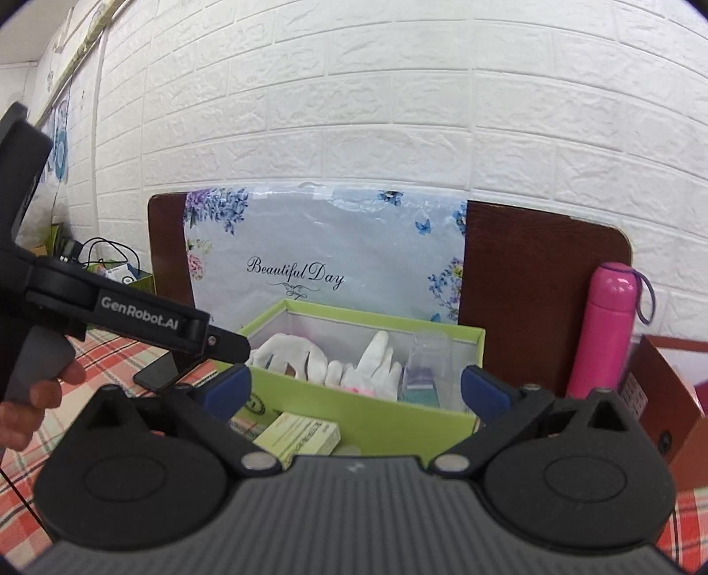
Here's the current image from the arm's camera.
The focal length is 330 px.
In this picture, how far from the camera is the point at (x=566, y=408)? 7.3 centimeters
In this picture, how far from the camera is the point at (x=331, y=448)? 28.0 centimeters
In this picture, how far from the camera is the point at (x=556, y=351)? 34.7 centimeters
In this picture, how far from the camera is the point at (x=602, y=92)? 25.4 centimeters
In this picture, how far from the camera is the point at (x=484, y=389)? 10.4 centimeters
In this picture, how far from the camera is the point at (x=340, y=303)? 45.4 centimeters
